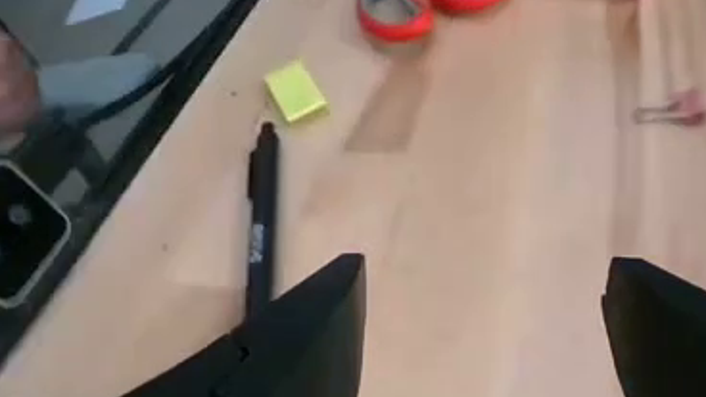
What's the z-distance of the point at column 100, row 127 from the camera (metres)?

roughly 0.311 m

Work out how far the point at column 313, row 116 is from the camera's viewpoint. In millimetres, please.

roughly 297 mm

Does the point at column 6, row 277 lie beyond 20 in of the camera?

nope

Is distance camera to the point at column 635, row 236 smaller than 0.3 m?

yep

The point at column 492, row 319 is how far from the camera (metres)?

roughly 0.195 m

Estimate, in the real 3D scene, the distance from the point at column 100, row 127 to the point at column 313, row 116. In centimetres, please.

roughly 10.2 cm

